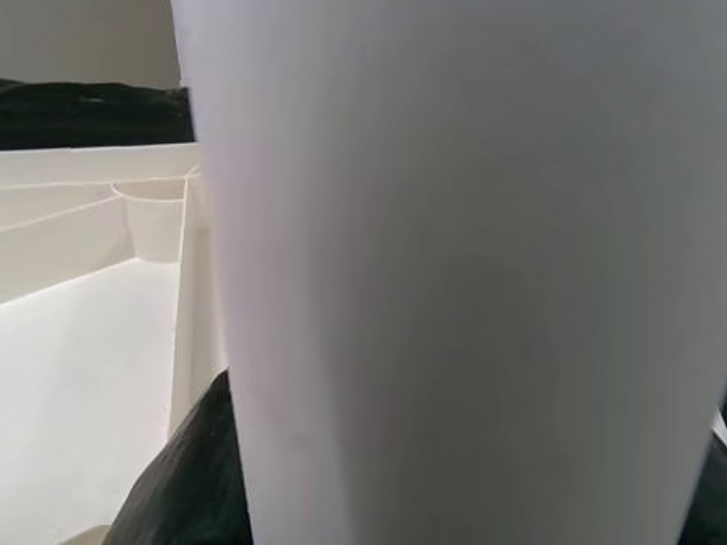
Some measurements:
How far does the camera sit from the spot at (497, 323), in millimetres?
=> Maybe 49 mm.
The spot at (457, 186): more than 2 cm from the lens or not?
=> yes
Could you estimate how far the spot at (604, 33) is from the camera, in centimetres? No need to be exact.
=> I'd say 4 cm.
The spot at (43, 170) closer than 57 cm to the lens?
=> yes
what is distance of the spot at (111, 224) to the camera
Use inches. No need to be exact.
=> Somewhere near 11 in.
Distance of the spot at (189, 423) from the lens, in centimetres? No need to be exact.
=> Roughly 7 cm.
